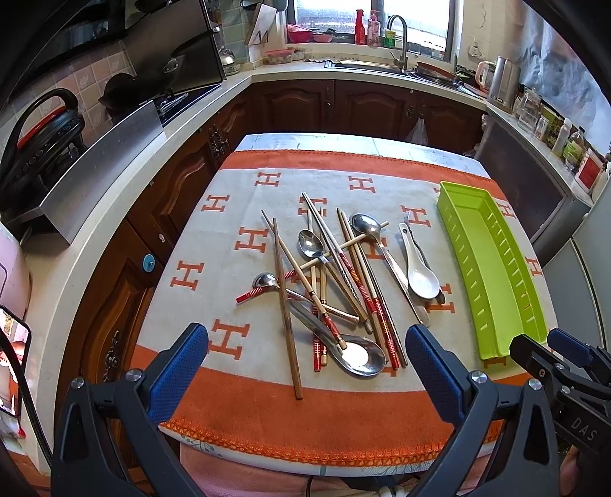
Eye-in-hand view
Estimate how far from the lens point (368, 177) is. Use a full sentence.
In this image, the depth of point (368, 177) is roughly 41.6cm.
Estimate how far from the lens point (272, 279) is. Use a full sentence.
In this image, the depth of point (272, 279) is roughly 29.2cm.
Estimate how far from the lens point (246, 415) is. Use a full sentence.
In this image, the depth of point (246, 415) is roughly 20.2cm.
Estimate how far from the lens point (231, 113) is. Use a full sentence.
In this image, the depth of point (231, 113) is roughly 68.9cm.
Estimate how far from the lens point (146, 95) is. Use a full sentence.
In this image, the depth of point (146, 95) is roughly 47.1cm.
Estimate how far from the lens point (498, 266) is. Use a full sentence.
In this image, the depth of point (498, 266) is roughly 28.8cm.
